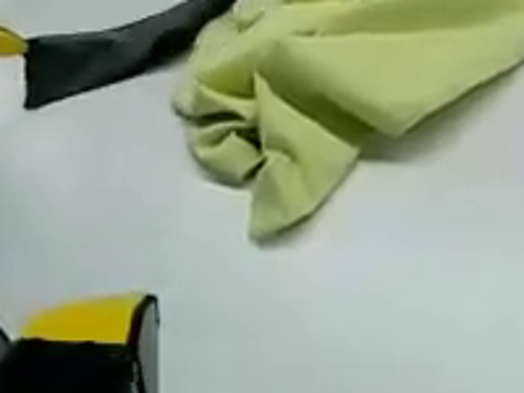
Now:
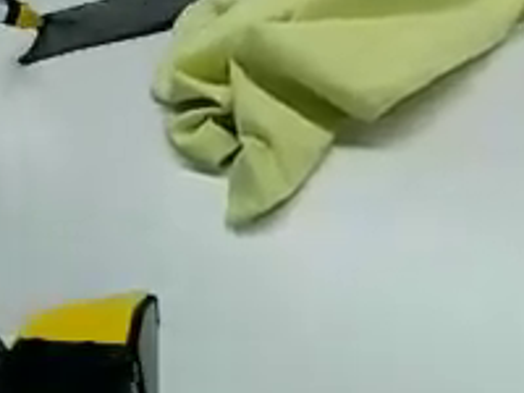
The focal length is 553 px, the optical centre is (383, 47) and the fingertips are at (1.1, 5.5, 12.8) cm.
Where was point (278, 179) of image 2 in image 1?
[302, 193]
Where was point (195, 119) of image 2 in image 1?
[218, 132]
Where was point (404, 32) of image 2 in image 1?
[429, 48]
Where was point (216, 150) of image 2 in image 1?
[239, 164]
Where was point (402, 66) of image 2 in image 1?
[428, 82]
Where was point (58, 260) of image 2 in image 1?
[77, 271]
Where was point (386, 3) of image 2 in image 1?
[411, 19]
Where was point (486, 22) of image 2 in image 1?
[511, 38]
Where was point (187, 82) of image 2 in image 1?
[210, 96]
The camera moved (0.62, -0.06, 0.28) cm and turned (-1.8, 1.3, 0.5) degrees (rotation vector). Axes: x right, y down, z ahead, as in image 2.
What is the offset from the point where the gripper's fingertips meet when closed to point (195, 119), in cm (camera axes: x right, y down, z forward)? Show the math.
In image 1: (218, 132)
Lens distortion: too large to triangulate
Depth ≈ 29.3 cm
Right of the camera ≈ -10.5 cm
Down from the camera ≈ 4.0 cm
From the fingertips = (right, down, depth) - fingertips = (-10.5, 4.0, 29.3) - (1.1, 5.5, 12.8) = (-11.6, -1.5, 16.5) cm
If I closed now, would that point be between the fingertips? no
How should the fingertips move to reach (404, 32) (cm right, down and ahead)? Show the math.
In image 1: (429, 48)
Lens distortion: small
With the camera's turn undone = (429, 48) rotated by (1.8, -1.3, -0.5) degrees = (416, 30)
Parallax in x = 416 - 404 = 12 px
Pixels from centre = 416 - 383 = 33 px
Depth = (focal length · move right - pixels from centre · move ahead) / parallax = (553 · 0.62 - 33 · 0.28) / 12 = (342.86 - 9.24) / 12 = 333.62 / 12 = 27.8 cm
Right of the camera = (x - centre x) · depth / focal length = (404 - 383) · 27.8 / 553 = 1.1 cm
Down from the camera = (y - centre y) · depth / focal length = (32 - 47) · 27.8 / 553 = -0.8 cm
From the fingertips = (right, down, depth) - fingertips = (1.1, -0.8, 27.8) - (1.1, 5.5, 12.8) = (0.0, -6.3, 15.0) cm
If I closed now, would that point be between the fingertips? no
